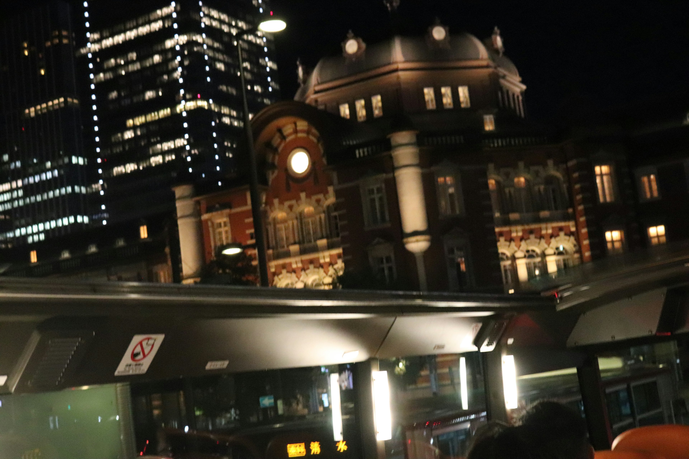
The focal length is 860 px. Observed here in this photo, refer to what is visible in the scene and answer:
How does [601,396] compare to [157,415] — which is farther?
[601,396]

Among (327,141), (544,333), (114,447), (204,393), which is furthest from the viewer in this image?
(327,141)

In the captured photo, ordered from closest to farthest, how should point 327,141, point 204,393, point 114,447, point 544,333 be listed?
point 114,447 < point 204,393 < point 544,333 < point 327,141

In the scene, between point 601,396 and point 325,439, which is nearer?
point 325,439

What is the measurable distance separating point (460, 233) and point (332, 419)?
29.2m

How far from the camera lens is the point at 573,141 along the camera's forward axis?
39.6 meters

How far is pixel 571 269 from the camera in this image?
37.9ft

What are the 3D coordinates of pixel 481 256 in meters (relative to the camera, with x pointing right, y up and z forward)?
(6.02, -1.18, 37.81)

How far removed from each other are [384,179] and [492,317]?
28507 millimetres

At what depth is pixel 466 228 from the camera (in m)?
37.8

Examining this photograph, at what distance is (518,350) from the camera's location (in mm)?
10930

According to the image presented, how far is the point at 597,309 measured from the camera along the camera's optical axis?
423 inches

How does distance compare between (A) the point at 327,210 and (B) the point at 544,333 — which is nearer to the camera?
(B) the point at 544,333

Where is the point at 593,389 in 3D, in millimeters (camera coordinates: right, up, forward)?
(3232, -2074, 11195)

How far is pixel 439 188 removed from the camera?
38.3 meters

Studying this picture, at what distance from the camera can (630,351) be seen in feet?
38.3

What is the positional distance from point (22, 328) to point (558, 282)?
6.71 m

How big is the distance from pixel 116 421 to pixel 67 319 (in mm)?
1317

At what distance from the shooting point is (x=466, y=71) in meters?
45.3

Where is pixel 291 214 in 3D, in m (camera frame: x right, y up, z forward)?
(-2.55, 0.72, 41.19)

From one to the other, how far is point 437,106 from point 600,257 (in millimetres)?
11450

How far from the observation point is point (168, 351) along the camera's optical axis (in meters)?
6.98

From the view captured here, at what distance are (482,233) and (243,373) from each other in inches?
1195
